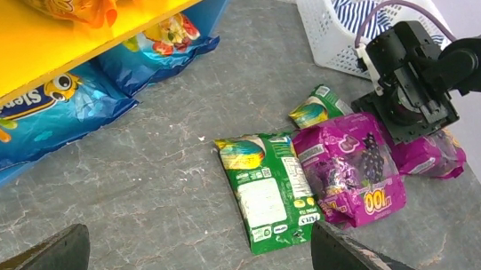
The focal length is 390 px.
Question: Does the straight-line distance between the gripper's fingertips and the green bag at [279, 209] exceed 9.1in?
A. Yes
B. No
Answer: A

Question: As seen in the picture, which way should the gripper move horizontally to close the gap between itself and the purple candy bag at [342, 147]?
A. right
B. left
Answer: A

Question: is the purple candy bag at [342, 147] down or up from the green bag at [279, 209] in the photo? select one
A. down
B. up
Answer: B

